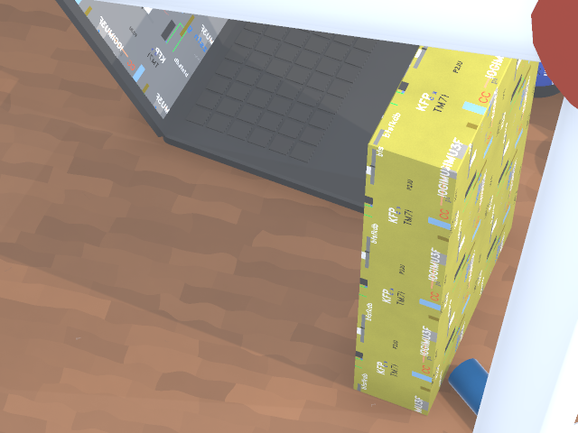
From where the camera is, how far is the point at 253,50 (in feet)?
5.160

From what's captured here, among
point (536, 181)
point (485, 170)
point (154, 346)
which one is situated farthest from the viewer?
point (536, 181)

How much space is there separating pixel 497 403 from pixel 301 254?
0.511 meters

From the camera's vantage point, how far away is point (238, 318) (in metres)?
1.419

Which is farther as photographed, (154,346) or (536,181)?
(536,181)

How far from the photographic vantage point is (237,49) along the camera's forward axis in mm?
1572

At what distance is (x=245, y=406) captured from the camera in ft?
4.497

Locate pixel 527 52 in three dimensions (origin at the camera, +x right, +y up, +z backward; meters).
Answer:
(0.097, 0.067, -0.747)

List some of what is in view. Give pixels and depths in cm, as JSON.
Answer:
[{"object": "box", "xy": [436, 215], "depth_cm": 117.6}]

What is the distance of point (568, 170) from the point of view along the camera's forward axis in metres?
0.786

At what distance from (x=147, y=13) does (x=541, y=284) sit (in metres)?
0.721

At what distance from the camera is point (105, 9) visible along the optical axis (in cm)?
147.0

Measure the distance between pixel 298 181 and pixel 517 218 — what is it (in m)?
0.179

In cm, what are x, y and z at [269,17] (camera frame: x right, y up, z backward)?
(-0.9, 9.0, -83.2)

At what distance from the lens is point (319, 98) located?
153.9 centimetres

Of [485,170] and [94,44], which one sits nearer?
[485,170]

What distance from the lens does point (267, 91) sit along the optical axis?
1.544m

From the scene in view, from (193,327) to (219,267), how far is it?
2.35 inches
